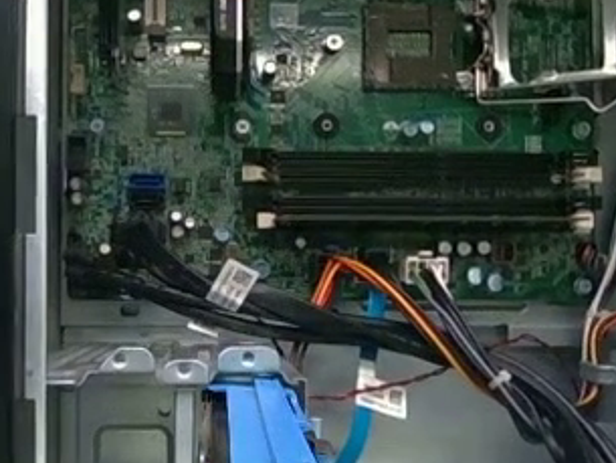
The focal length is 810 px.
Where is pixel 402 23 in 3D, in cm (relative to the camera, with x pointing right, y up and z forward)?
(4.3, 9.5, 38.0)

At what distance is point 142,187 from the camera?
13.96 inches

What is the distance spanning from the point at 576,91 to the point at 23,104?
25.9cm

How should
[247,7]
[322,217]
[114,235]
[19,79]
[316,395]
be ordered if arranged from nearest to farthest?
[19,79] < [247,7] < [114,235] < [322,217] < [316,395]

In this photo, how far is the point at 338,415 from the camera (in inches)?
14.93

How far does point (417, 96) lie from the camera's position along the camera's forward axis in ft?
1.250

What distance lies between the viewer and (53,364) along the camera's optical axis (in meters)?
0.239

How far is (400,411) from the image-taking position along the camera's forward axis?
0.326 metres

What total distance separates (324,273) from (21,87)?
162mm

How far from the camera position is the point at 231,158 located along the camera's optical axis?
36.7 centimetres

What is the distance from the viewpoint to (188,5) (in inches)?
14.50

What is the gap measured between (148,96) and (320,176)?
0.086m

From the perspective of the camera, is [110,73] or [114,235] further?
[110,73]

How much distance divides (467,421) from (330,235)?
0.377 feet

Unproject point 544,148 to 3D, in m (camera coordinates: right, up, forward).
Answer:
(0.107, 0.038, 0.385)

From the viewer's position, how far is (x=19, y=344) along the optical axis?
0.203 meters

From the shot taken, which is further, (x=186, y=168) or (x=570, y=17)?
(x=570, y=17)

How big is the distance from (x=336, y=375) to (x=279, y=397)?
191 mm

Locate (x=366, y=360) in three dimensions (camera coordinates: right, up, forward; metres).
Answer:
(0.023, -0.052, 0.326)

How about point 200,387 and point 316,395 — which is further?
point 316,395

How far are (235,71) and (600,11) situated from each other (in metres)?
0.173

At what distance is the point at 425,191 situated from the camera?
0.366m

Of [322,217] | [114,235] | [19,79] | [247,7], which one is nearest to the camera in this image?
[19,79]
